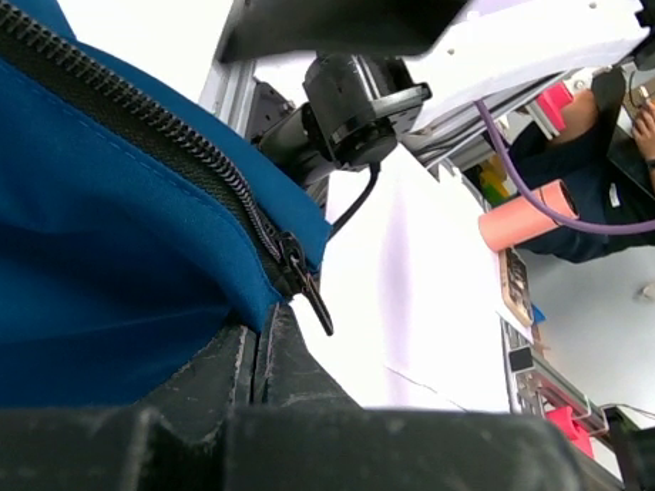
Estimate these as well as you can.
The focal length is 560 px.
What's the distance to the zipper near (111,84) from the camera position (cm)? 10.8 cm
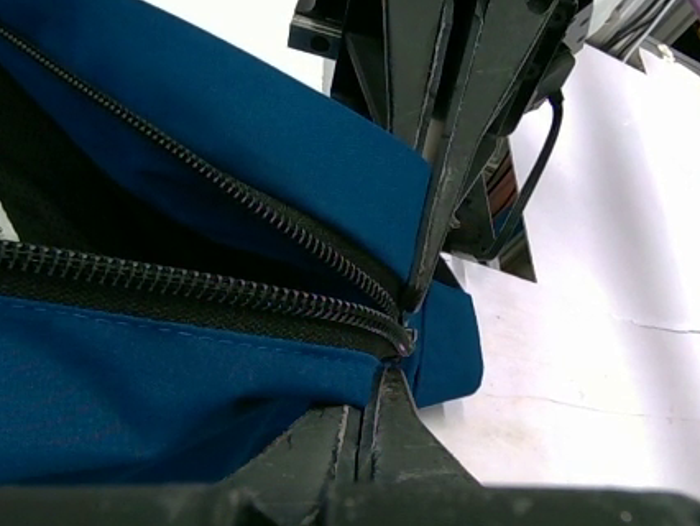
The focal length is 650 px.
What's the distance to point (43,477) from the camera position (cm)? 10.8 cm
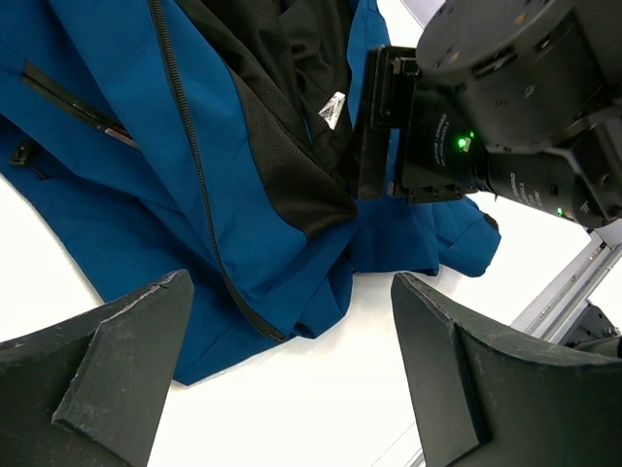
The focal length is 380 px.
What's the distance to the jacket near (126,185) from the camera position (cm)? 28.5 cm
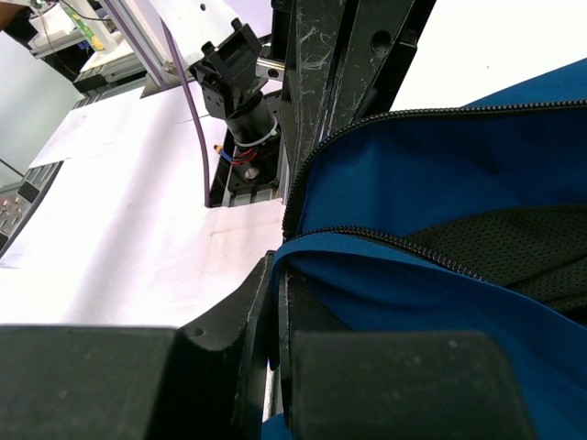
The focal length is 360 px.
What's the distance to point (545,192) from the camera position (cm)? 20.3 cm
